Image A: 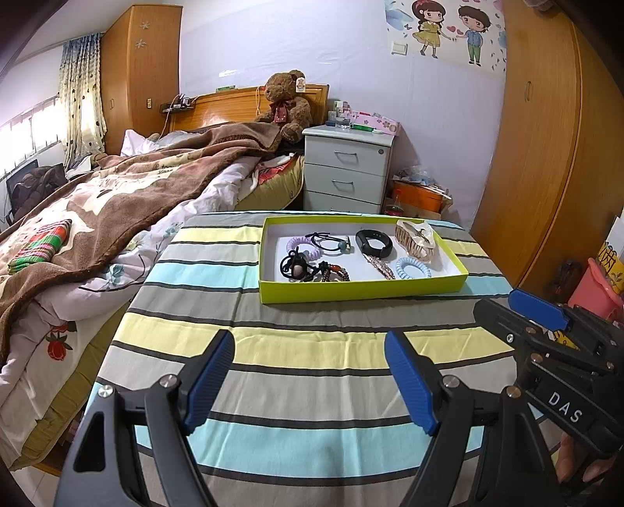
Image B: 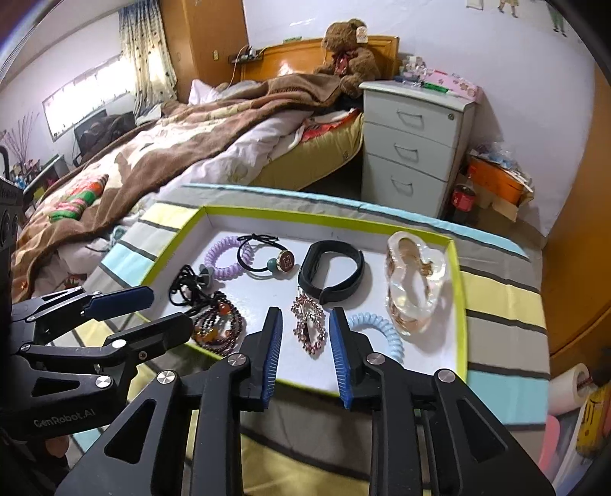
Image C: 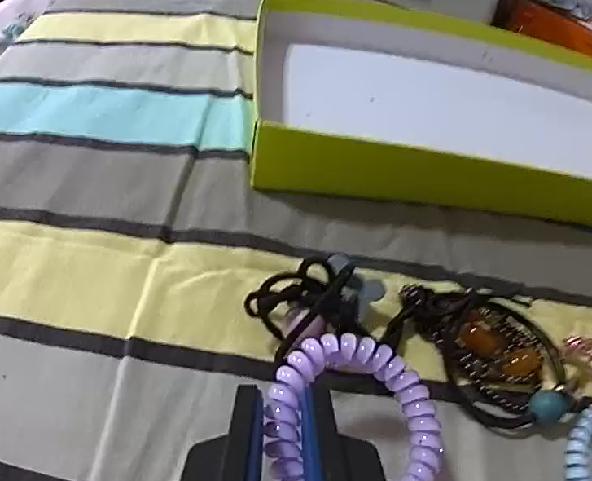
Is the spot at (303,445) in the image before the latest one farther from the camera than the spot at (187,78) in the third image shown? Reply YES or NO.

NO.

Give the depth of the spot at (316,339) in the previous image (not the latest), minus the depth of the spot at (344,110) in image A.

-97.9 centimetres.

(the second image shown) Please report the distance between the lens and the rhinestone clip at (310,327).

About 18.2 centimetres.

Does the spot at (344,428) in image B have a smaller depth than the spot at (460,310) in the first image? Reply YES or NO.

YES.

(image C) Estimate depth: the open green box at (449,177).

About 21.0 centimetres.

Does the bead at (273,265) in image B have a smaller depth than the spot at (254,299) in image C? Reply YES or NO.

NO.

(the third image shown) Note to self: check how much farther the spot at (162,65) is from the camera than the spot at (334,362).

About 13.9 centimetres.

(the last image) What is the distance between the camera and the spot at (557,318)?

About 19.4 centimetres.

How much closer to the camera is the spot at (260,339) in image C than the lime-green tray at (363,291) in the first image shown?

10.1 centimetres.

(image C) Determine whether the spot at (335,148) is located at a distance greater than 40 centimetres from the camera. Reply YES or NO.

NO.

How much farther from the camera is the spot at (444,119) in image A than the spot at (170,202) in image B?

68.9 centimetres.

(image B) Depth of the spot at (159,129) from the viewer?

About 114.3 centimetres.

